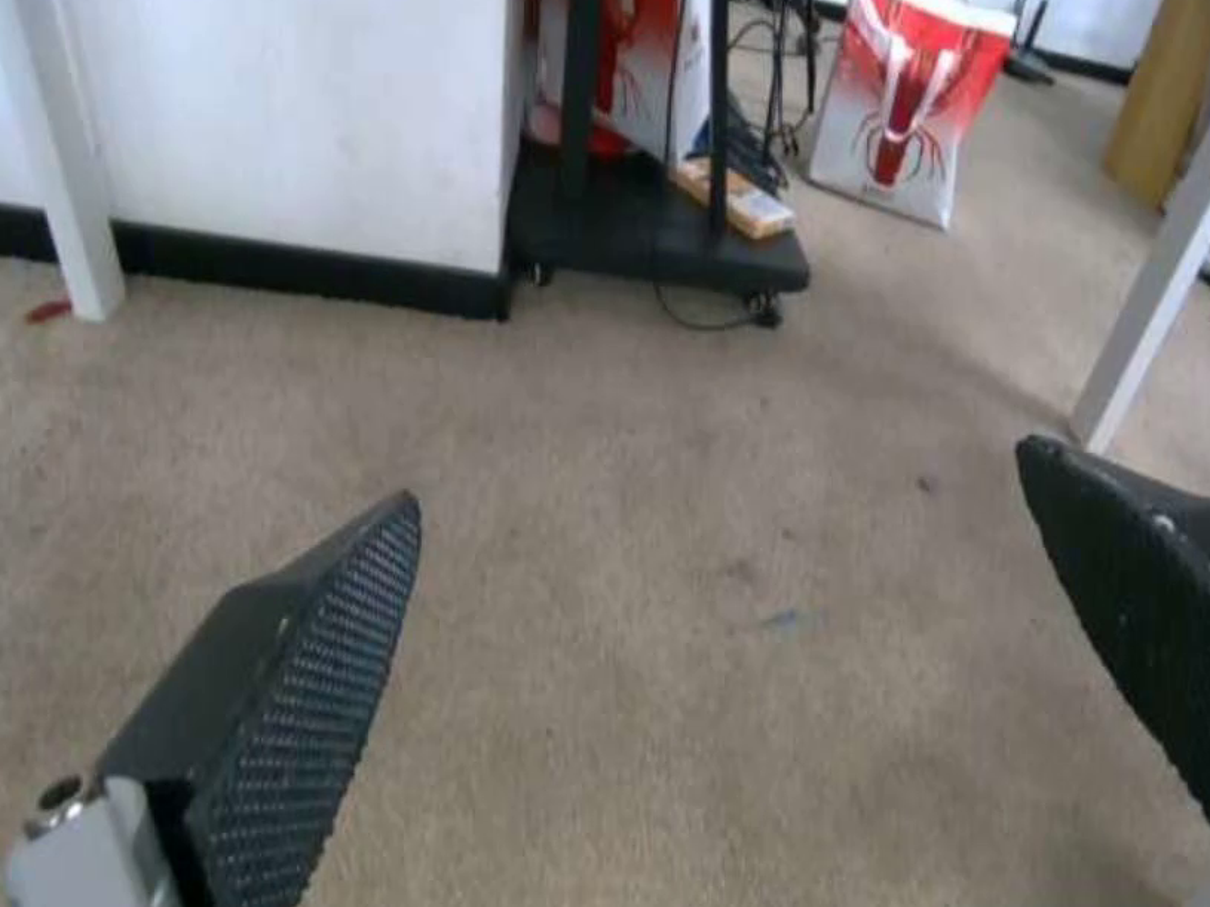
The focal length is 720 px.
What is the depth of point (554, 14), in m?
1.005
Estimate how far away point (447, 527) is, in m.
0.665
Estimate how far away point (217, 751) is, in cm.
6.9
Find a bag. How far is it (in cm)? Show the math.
Location: (918, 51)
Edges: (834, 71), (971, 119)
Size in pixels = √((971 - 834)² + (119 - 71)²) = 145 px
Physical size ≈ 26.0 cm
Distance = focal length × physical size / size in pixels = 720 × 26.0 / 145 = 129.1 cm
